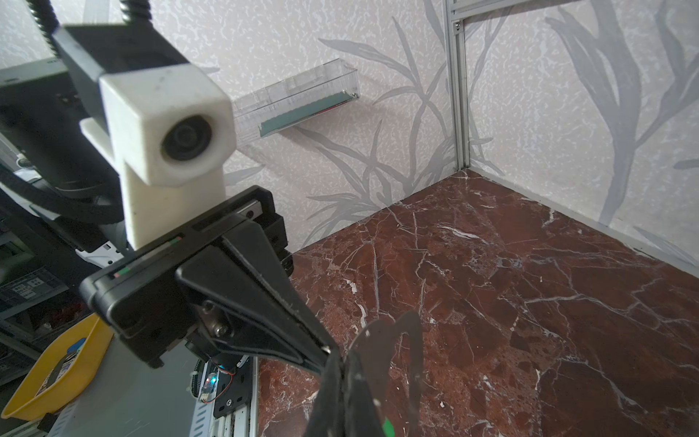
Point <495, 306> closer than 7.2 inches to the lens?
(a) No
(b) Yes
a
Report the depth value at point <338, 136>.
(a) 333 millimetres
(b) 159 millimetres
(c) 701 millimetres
c
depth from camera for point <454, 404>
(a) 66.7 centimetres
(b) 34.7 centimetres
b
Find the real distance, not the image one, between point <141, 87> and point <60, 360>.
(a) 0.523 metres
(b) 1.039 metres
b
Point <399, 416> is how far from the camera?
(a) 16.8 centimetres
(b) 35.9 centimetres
b
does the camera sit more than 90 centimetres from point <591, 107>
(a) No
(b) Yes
a
